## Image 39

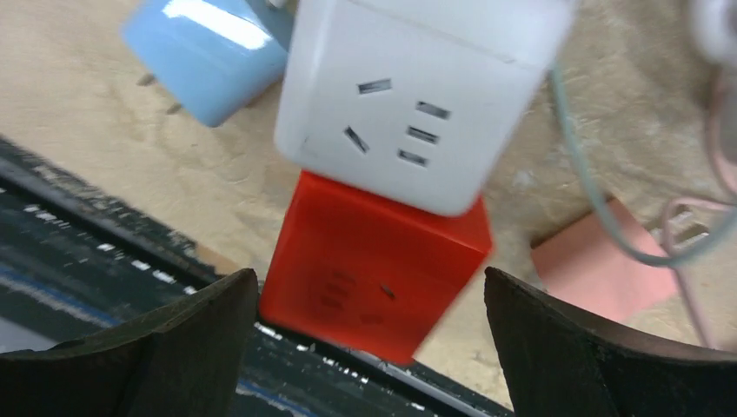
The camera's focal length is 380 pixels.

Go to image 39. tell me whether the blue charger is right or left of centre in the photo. left
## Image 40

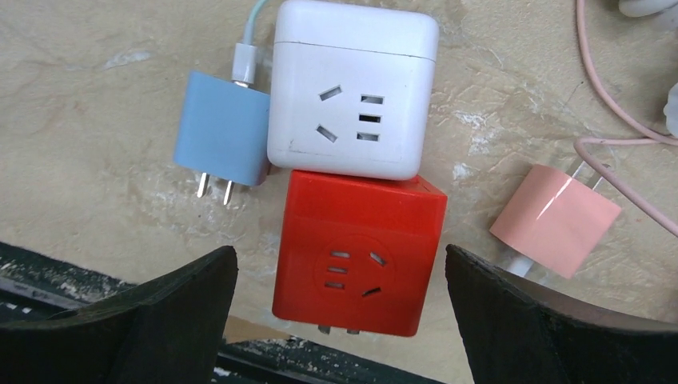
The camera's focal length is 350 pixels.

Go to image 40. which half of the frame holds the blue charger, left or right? left
